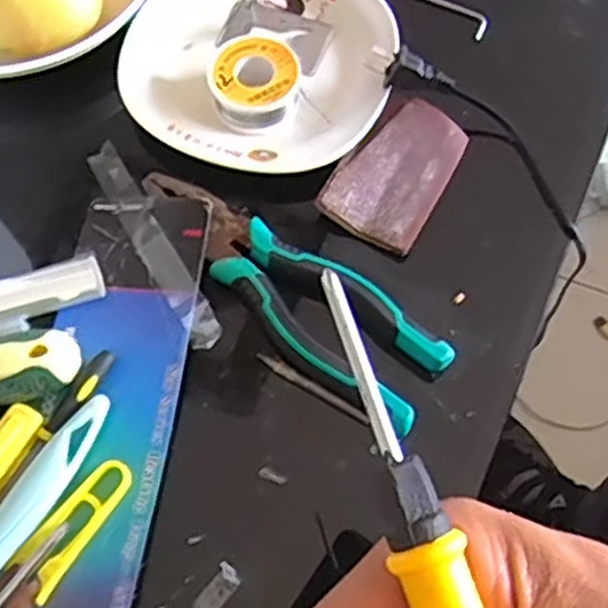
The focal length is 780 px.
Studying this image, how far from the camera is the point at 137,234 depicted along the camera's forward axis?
433 mm

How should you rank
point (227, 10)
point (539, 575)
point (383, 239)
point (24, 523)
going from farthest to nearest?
point (227, 10)
point (383, 239)
point (24, 523)
point (539, 575)

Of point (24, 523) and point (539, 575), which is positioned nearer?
point (539, 575)

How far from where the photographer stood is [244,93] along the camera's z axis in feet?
1.439

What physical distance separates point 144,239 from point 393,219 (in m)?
0.139

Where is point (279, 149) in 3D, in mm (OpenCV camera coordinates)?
(-14, -90, 446)

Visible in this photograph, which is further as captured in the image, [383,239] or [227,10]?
[227,10]

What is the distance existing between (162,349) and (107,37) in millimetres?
200

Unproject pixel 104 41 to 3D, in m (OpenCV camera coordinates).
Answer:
(-0.120, -0.159, 0.469)

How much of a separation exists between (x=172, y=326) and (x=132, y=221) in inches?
2.66

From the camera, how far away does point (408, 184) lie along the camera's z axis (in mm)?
446

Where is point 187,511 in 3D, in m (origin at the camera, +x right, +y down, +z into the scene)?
(-0.056, 0.100, 0.391)

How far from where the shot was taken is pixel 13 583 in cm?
37.4

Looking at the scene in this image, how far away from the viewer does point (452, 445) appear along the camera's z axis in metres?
0.404

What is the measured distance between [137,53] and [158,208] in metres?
0.107

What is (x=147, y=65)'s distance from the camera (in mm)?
466

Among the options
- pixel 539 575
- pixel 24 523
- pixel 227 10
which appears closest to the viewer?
pixel 539 575

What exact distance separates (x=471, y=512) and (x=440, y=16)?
0.393 meters

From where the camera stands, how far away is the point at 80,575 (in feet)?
1.230

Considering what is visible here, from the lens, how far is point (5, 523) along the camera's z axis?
14.88 inches

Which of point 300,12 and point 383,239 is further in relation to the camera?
point 300,12

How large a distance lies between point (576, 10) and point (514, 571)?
431 mm

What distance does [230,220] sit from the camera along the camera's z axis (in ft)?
1.416
